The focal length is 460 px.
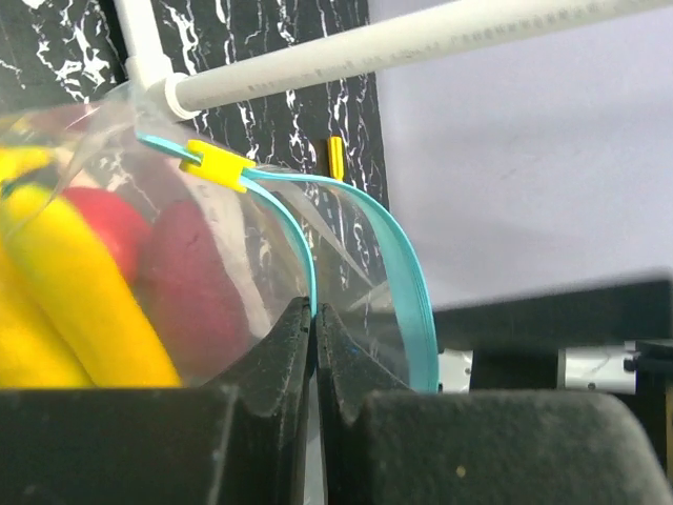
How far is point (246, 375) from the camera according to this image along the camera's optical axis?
0.278 feet

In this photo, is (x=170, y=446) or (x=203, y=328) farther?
(x=203, y=328)

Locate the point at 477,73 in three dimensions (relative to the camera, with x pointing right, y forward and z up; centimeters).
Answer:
(21.7, 70.9, 27.6)

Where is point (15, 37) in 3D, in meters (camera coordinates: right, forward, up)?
(-0.204, 0.279, 0.137)

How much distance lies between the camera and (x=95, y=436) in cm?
3.1

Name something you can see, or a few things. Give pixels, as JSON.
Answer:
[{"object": "zipper", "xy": [410, 276]}, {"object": "yellow slider", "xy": [216, 164]}]

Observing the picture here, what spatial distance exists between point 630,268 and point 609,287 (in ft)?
2.073

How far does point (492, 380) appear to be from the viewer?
0.659ft

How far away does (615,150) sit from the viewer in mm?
650

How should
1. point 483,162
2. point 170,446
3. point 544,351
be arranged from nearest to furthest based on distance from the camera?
1. point 170,446
2. point 544,351
3. point 483,162

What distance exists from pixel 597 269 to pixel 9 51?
75.5 cm

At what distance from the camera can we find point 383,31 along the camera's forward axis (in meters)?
0.246

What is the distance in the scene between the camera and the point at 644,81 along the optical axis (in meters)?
0.614

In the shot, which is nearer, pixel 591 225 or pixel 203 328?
pixel 203 328

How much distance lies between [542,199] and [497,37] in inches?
21.47

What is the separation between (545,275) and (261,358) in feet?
2.429

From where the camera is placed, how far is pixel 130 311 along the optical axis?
0.188 m

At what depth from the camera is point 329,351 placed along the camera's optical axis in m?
0.098
